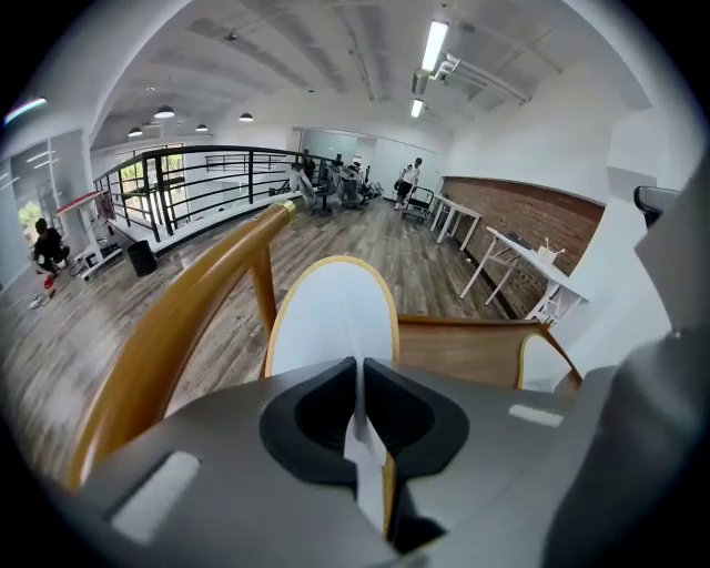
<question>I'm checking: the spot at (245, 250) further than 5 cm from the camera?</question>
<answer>yes</answer>
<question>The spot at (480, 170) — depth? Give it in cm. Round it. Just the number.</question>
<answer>237</answer>
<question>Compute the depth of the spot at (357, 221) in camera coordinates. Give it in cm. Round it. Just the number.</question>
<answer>287</answer>
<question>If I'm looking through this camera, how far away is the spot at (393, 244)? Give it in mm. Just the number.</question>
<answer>2337</answer>
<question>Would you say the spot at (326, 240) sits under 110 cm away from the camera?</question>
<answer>no</answer>
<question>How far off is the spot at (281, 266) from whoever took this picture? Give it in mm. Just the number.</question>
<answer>1383</answer>
